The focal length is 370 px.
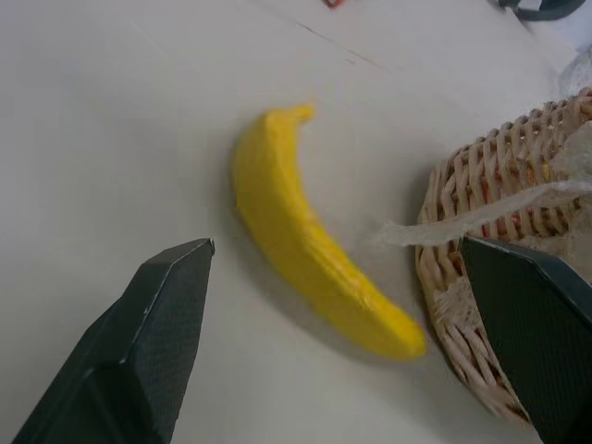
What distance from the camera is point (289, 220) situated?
0.484 ft

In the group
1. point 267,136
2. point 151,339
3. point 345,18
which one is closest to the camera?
point 151,339

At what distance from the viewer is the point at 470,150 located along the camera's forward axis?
0.21 metres

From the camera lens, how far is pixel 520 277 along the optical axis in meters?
0.07

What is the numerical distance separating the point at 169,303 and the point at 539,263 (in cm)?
7.3

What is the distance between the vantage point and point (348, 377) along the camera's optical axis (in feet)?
0.54

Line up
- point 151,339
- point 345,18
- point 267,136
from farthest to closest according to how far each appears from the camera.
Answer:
1. point 345,18
2. point 267,136
3. point 151,339

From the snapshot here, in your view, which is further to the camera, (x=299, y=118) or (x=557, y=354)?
(x=299, y=118)

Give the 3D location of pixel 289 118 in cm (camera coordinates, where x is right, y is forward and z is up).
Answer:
(-0.3, 17.0, 4.9)

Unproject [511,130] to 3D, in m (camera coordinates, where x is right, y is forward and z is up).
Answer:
(0.119, 0.199, 0.051)

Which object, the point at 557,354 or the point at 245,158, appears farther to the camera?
the point at 245,158

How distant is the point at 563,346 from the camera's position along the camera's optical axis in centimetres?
6.3

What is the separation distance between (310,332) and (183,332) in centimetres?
9.2

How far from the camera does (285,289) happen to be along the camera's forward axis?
6.27 inches

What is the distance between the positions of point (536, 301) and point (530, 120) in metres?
0.16

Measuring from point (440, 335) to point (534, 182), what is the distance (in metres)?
0.09

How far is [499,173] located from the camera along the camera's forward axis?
0.19 metres

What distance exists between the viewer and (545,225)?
0.17m

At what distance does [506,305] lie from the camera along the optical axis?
79 millimetres

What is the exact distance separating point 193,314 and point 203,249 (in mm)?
16

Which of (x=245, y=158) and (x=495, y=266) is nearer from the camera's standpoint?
(x=495, y=266)

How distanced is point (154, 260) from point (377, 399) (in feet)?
0.45

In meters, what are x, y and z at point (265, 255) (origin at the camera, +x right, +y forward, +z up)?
(-0.014, 0.160, -0.014)
